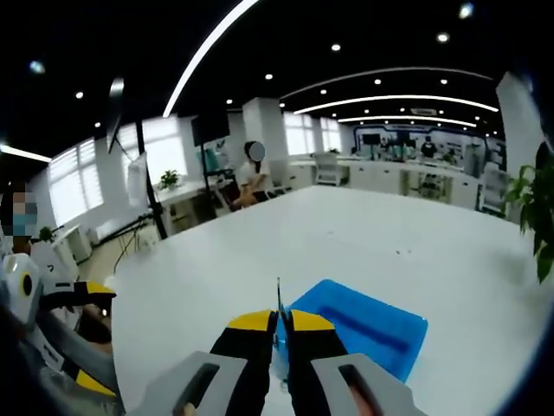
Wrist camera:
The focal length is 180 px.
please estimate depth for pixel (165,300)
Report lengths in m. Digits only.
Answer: 0.30
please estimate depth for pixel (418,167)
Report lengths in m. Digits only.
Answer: 2.08
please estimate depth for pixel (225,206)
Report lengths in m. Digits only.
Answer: 2.32
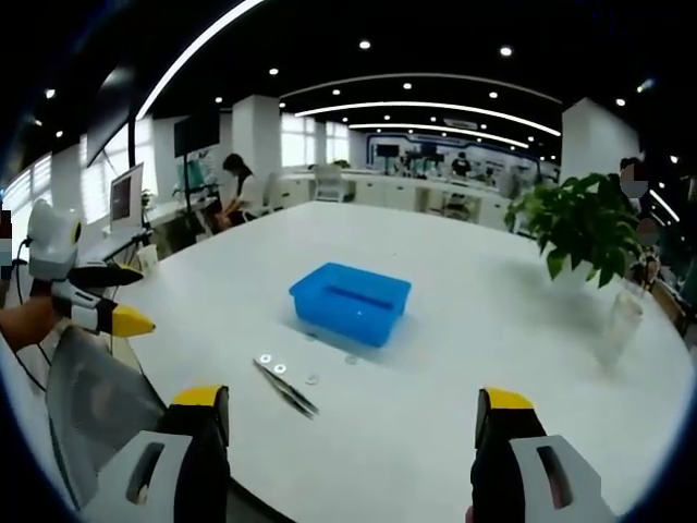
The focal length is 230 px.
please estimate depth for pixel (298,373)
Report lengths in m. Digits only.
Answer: 0.28
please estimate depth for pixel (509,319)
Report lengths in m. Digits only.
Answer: 0.36
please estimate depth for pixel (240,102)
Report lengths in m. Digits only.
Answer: 3.11
